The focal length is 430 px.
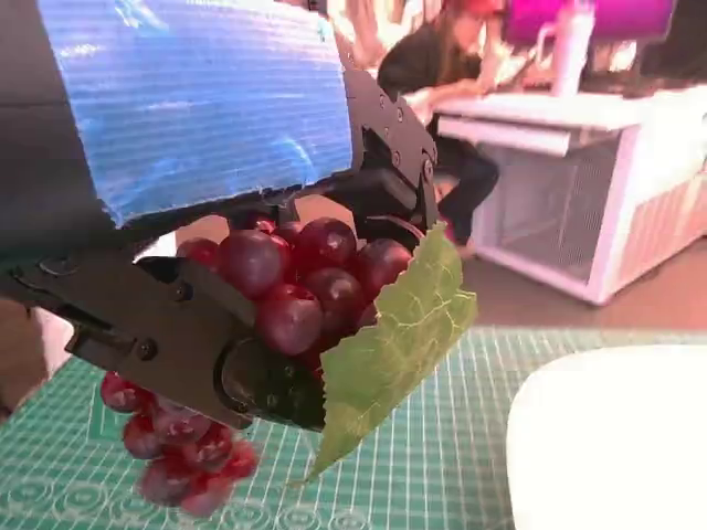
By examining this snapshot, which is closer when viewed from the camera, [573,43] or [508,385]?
[508,385]

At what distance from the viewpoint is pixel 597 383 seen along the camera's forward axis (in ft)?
0.816

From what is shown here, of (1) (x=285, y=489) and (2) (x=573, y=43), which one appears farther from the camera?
(2) (x=573, y=43)

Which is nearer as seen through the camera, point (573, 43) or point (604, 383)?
point (604, 383)

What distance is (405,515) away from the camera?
230mm

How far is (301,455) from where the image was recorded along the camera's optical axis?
0.268 meters

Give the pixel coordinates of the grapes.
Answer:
(293, 292)

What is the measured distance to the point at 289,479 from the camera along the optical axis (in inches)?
9.94

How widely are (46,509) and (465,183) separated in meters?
2.091

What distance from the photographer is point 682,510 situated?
0.220 metres

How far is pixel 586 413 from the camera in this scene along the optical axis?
0.242m

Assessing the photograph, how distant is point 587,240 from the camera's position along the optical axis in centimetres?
195.9

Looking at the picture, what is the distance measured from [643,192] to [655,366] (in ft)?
6.297

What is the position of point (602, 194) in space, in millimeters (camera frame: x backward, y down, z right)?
(-1840, -312, 1073)

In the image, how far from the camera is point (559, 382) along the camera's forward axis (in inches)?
9.48

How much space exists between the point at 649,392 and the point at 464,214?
79.76 inches

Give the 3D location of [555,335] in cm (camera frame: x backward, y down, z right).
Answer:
(-37.2, 5.8, 17.5)

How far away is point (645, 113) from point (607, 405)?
5.323 ft
